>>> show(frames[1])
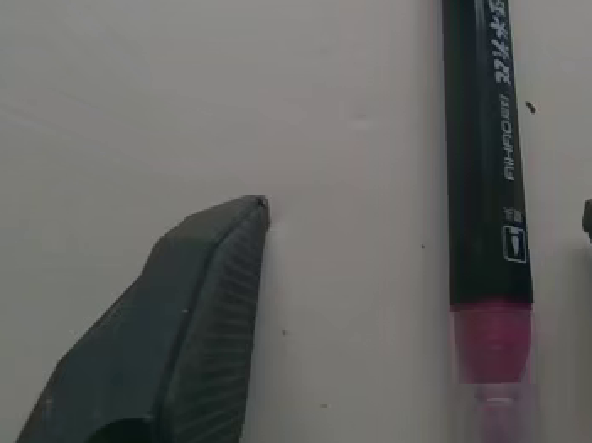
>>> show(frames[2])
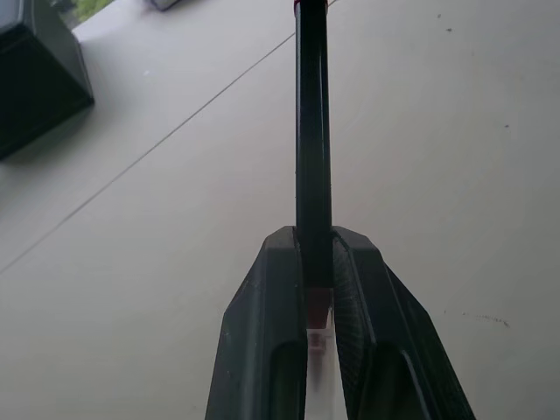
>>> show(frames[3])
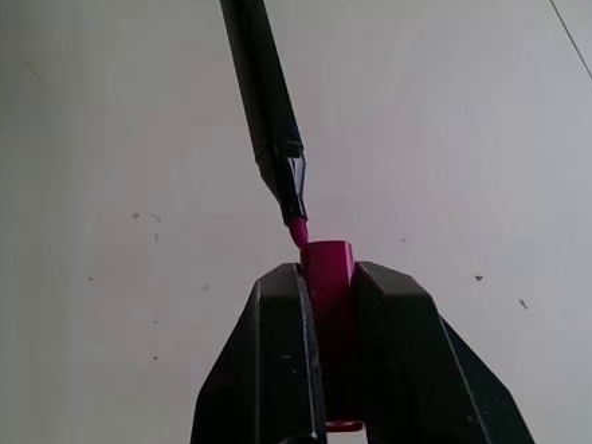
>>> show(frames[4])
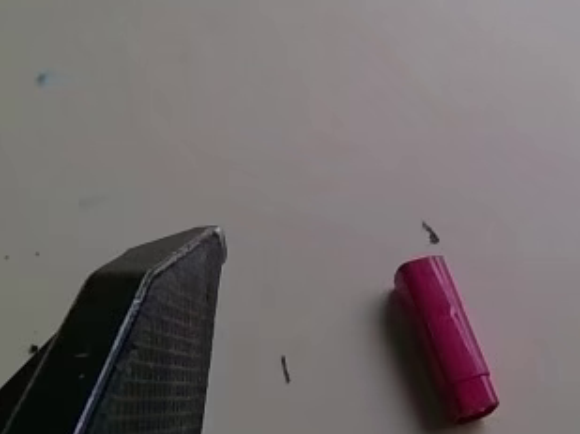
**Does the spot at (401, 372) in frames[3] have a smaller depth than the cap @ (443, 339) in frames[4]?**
Yes

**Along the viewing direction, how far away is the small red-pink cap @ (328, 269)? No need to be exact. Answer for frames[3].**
96 millimetres

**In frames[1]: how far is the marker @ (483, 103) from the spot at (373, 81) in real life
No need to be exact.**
22 millimetres

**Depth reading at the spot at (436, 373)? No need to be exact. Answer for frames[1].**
101 millimetres

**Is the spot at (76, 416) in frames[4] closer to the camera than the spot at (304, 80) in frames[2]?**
Yes

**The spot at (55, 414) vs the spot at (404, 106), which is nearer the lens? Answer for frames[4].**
The spot at (55, 414)

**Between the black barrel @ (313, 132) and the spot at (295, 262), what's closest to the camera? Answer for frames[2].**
The spot at (295, 262)

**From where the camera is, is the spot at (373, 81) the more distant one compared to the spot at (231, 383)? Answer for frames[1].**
Yes

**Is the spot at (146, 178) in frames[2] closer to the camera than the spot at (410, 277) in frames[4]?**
No

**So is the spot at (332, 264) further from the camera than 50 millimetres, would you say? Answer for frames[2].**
Yes

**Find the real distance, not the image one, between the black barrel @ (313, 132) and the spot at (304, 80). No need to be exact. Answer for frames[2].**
16 millimetres

